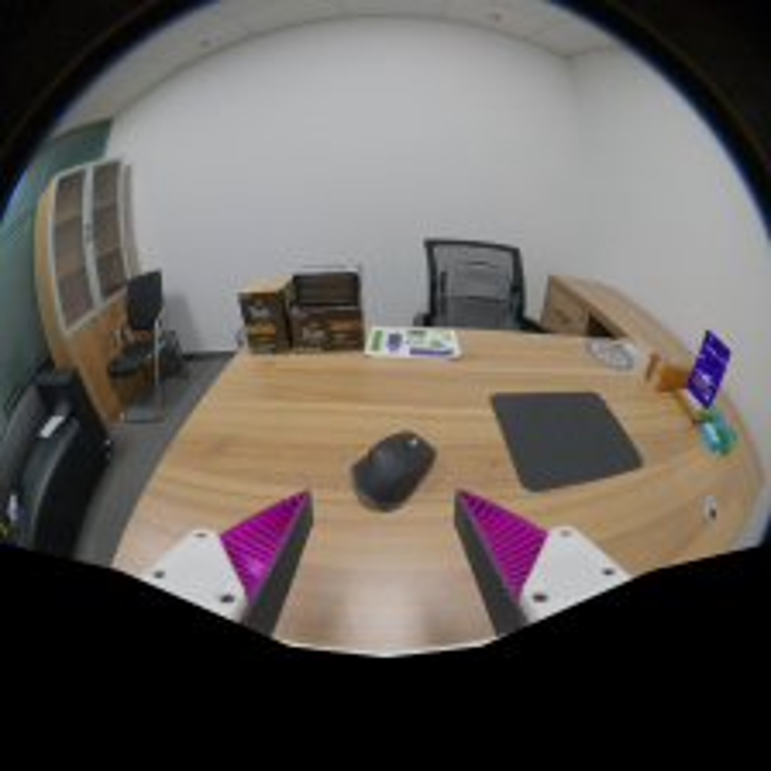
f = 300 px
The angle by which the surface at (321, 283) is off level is 86 deg.
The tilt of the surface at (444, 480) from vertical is 90 deg.
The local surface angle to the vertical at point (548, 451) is 89 deg.
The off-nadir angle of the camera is 54 deg.
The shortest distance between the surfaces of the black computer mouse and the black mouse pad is 114 millimetres.
